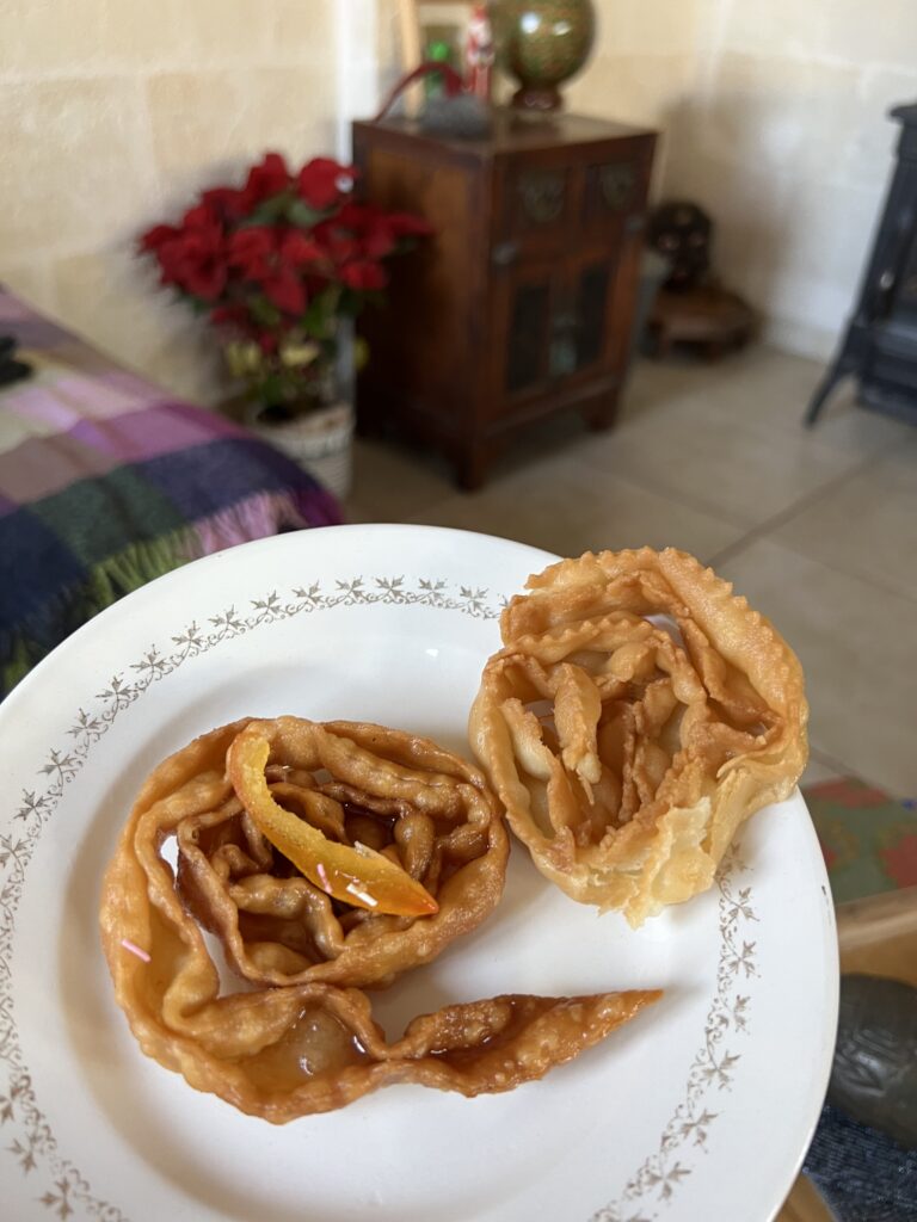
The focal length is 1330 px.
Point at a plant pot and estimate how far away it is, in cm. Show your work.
Position in the image: (314, 443)
Edges: (252, 408), (352, 463)
Span in the image = sqrt((352 - 252)^2 + (463 - 408)^2) = 114 px
Real span ≈ 18.4 cm
Distance from the camera = focal length * real span / span in the image = 1330 * 18.4 / 114 = 214.7 cm
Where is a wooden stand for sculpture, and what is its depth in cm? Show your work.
Position in the image: (701, 320)
Edges: (650, 319), (754, 321)
Span in the image = sqrt((754 - 650)^2 + (321 - 319)^2) = 104 px
Real span ≈ 22.4 cm
Distance from the camera = focal length * real span / span in the image = 1330 * 22.4 / 104 = 286.5 cm
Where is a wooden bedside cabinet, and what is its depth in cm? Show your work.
Position in the image: (504, 277)
Edges: (463, 487), (559, 116)
Span in the image = sqrt((559 - 463)^2 + (487 - 116)^2) = 383 px
Real span ≈ 63.9 cm
Distance from the camera = focal length * real span / span in the image = 1330 * 63.9 / 383 = 221.9 cm
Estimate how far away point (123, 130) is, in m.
1.916
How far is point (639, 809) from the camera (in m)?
1.126
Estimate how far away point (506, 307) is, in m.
2.173
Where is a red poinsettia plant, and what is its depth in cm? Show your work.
Position in the image: (282, 270)
Edges: (233, 372), (338, 162)
Span in the image = sqrt((338 - 233)^2 + (372 - 162)^2) = 235 px
Real span ≈ 34.9 cm
Distance from the camera = focal length * real span / span in the image = 1330 * 34.9 / 235 = 197.5 cm
